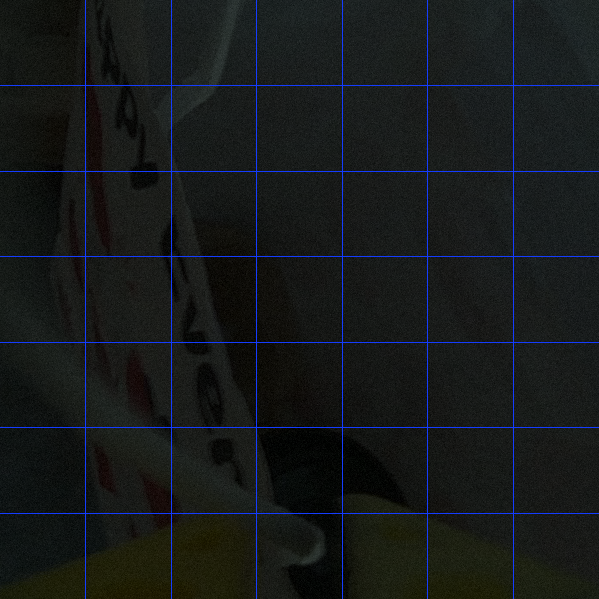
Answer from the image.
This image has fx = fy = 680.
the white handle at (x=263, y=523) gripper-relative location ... 0 cm to the left, 1 cm up, 1 cm back
